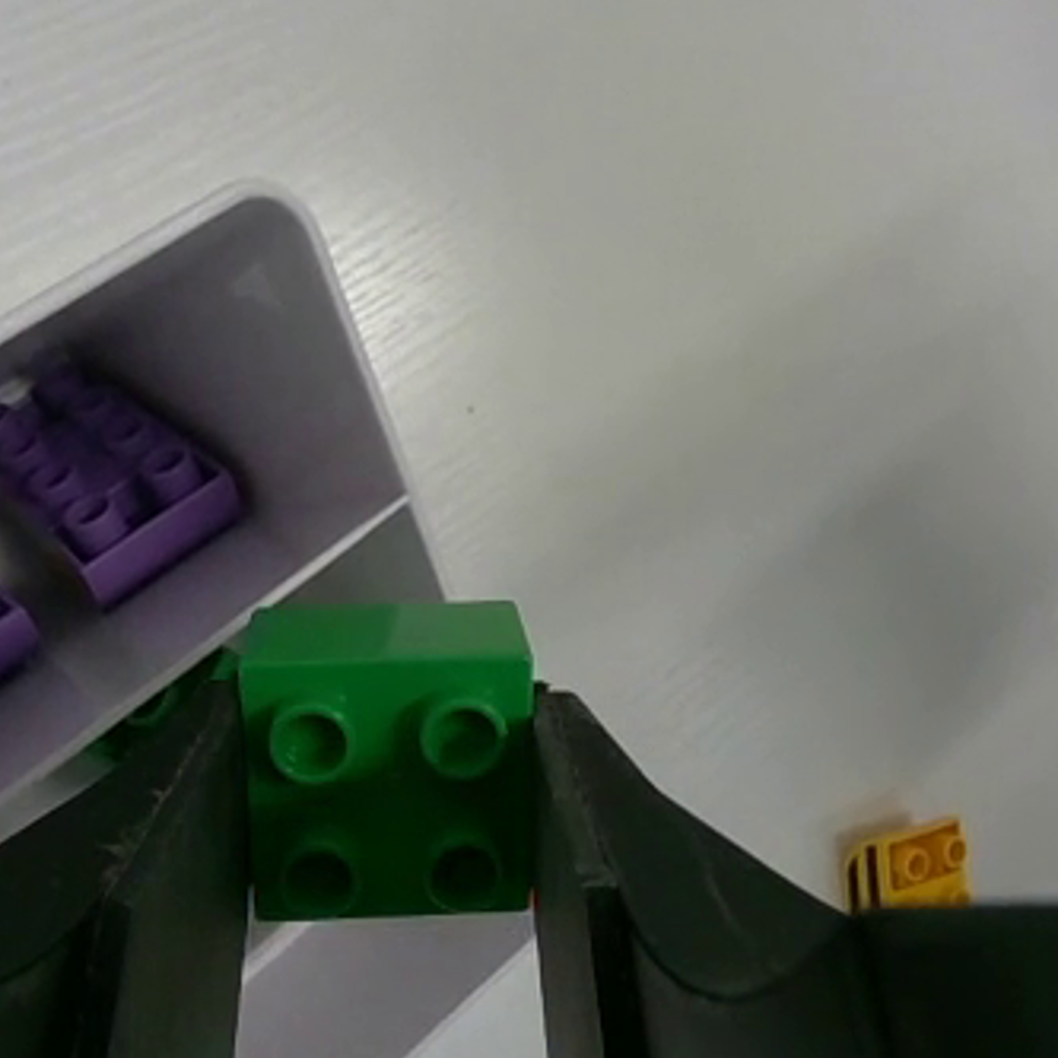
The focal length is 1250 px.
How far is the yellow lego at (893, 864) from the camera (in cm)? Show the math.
Real span ≈ 3.5 cm
Endpoints: (848, 867), (965, 860)
Apparent span = sqrt((965 - 848)^2 + (867 - 860)^2) = 117 px
Depth = focal length * real span / apparent span = 1250 * 3.5 / 117 = 37.4 cm
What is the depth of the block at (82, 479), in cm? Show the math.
Real span ≈ 3.1 cm
Endpoints: (31, 530), (152, 412)
Apparent span = sqrt((152 - 31)^2 + (530 - 412)^2) = 169 px
Depth = focal length * real span / apparent span = 1250 * 3.1 / 169 = 22.9 cm
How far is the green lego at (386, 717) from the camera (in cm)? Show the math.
Real span ≈ 3.4 cm
Endpoints: (384, 608), (392, 913)
Apparent span = sqrt((392 - 384)^2 + (913 - 608)^2) = 305 px
Depth = focal length * real span / apparent span = 1250 * 3.4 / 305 = 13.9 cm
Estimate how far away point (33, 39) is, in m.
0.264
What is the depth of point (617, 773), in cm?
11.0
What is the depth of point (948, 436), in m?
0.389
